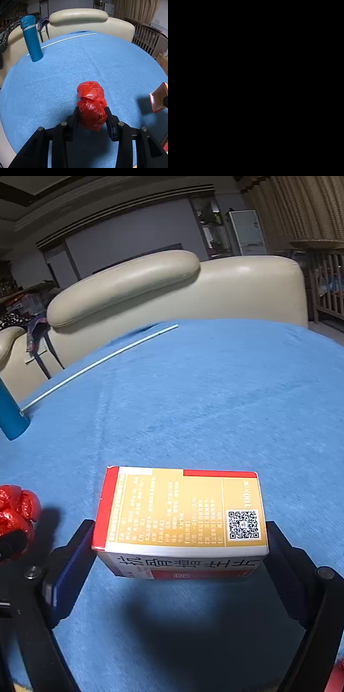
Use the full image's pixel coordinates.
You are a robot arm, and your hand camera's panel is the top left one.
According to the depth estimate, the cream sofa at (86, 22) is fifty-five centimetres from the camera.
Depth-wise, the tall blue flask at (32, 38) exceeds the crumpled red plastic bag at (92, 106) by fourteen centimetres.
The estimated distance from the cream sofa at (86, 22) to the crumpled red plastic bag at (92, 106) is seventy-three centimetres.
